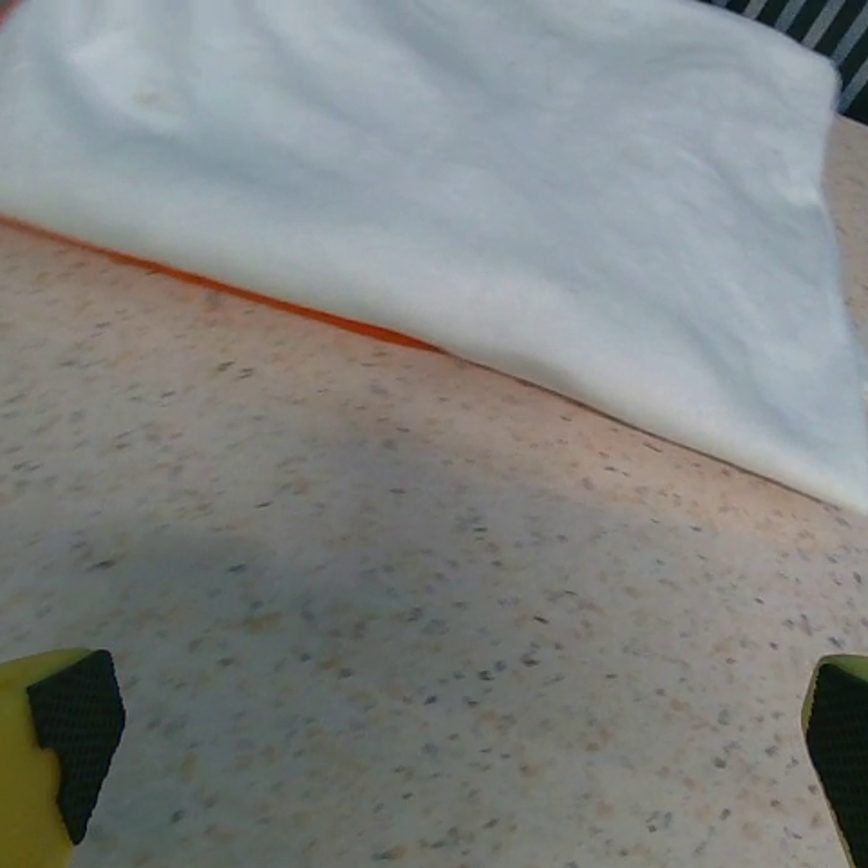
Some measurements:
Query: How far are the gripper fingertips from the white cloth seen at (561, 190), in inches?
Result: 6.8 in
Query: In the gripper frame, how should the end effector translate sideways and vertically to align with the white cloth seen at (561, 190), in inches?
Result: right by 1.3 in / up by 1.6 in
